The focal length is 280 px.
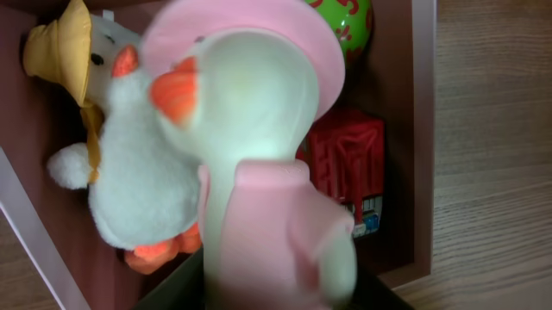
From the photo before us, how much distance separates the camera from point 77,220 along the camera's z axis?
0.476 feet

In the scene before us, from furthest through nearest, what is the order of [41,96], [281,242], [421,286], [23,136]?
1. [421,286]
2. [41,96]
3. [23,136]
4. [281,242]

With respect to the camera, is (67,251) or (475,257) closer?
(67,251)

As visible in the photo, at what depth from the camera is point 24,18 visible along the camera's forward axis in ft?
0.474

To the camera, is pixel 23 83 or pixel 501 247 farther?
pixel 501 247

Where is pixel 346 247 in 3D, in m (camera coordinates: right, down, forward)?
(0.018, 0.024, 0.072)

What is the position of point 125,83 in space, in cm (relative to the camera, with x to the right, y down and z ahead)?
(-7.9, -3.8, 14.5)

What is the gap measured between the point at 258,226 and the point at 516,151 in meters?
0.326

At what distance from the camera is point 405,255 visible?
185 millimetres

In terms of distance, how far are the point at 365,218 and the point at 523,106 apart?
0.224m

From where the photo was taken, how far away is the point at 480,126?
0.863 feet

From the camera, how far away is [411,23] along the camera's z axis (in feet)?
0.441

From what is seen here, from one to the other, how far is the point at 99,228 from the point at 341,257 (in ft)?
0.423

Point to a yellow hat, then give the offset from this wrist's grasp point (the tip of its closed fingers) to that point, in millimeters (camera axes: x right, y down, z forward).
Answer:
[76, 47], offset (-93, -84, 34)

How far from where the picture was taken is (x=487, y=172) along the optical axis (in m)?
0.282

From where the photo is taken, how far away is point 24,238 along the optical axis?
4.37 inches

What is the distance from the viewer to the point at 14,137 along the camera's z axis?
11.6 centimetres

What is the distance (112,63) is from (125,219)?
0.261 ft
